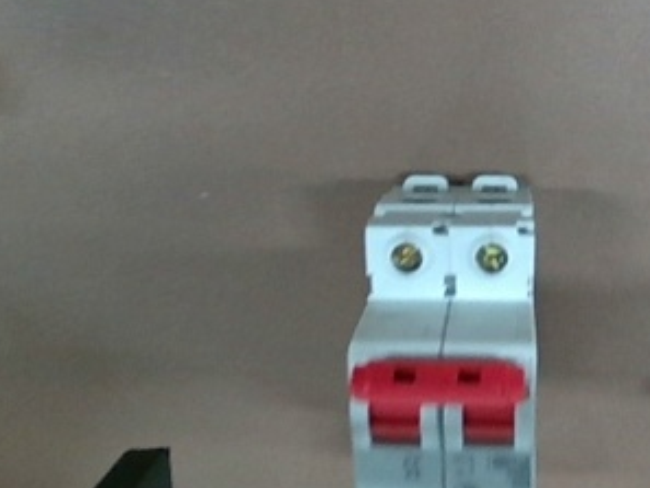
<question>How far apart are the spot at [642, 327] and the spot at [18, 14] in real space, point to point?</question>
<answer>Roughly 17.8 cm.</answer>
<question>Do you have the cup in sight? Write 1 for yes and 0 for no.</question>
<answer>0</answer>
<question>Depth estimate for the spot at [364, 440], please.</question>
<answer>Roughly 16.5 cm.</answer>
